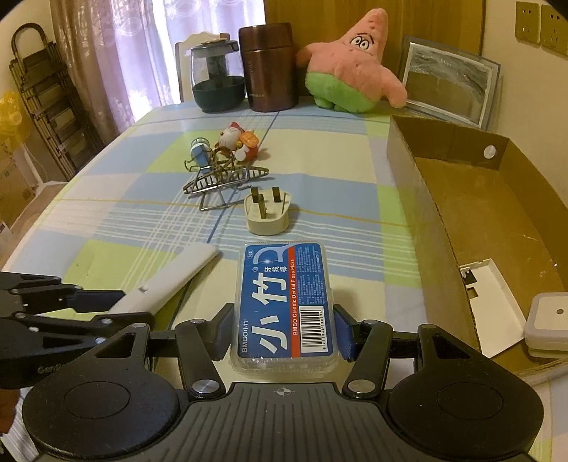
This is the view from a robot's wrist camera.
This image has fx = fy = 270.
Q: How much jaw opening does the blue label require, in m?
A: Approx. 0.04 m.
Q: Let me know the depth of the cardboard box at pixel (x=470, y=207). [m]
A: Approx. 0.27 m.
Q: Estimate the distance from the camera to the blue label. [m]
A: Approx. 0.13 m.
